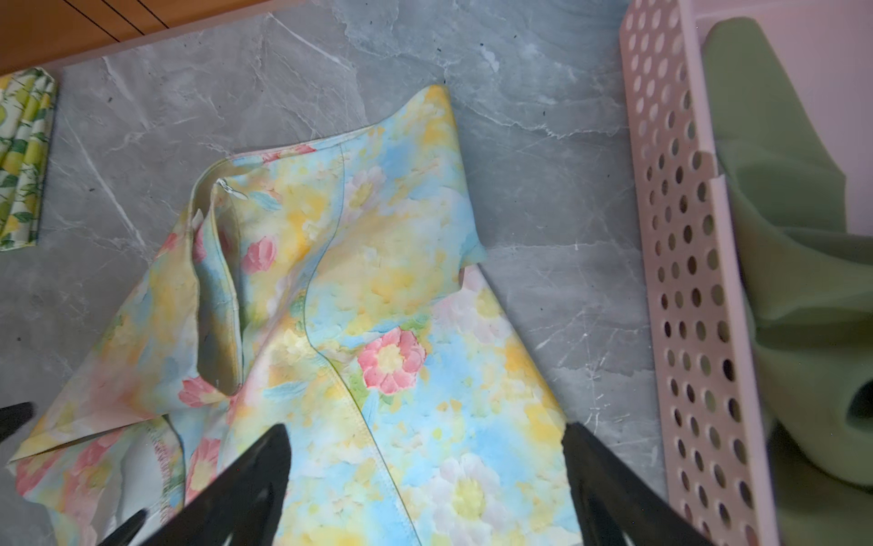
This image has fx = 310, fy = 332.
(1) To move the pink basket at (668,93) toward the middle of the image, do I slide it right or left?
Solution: left
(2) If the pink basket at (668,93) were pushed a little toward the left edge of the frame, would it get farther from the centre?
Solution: no
